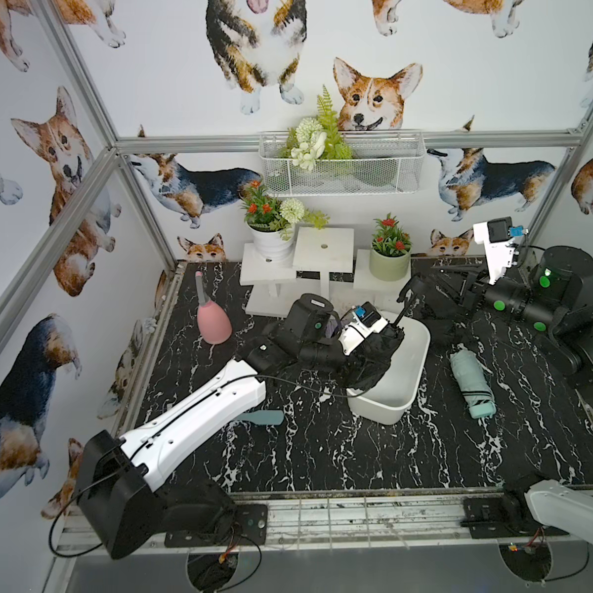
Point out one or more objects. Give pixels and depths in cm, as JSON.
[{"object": "white pot red flowers", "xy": [270, 226], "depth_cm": 90.3}, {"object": "green fern white flowers", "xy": [311, 141], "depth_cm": 80.7}, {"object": "pink bulb squeeze bottle", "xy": [215, 326], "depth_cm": 99.8}]
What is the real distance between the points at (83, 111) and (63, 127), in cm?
9.1
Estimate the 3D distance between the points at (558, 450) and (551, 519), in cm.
28.6
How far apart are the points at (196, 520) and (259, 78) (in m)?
0.896
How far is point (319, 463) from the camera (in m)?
0.834
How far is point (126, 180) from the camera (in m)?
0.991
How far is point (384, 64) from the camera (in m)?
0.834
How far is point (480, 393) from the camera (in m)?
0.893
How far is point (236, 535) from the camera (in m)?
0.739
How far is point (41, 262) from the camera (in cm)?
66.5
